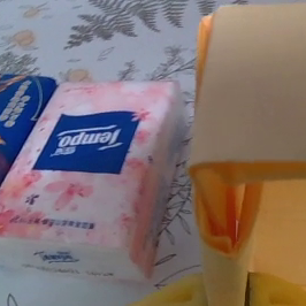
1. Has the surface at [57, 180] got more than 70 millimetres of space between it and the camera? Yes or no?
Yes
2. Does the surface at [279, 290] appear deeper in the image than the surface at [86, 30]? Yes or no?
No
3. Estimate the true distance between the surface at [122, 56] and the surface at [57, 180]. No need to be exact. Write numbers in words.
One hundred six millimetres
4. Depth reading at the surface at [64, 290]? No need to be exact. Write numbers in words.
One hundred sixty-one millimetres
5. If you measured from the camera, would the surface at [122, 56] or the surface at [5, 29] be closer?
The surface at [122, 56]
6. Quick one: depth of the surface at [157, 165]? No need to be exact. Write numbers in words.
One hundred fifty-eight millimetres
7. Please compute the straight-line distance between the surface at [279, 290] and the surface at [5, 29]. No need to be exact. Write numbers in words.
Two hundred fifty-two millimetres
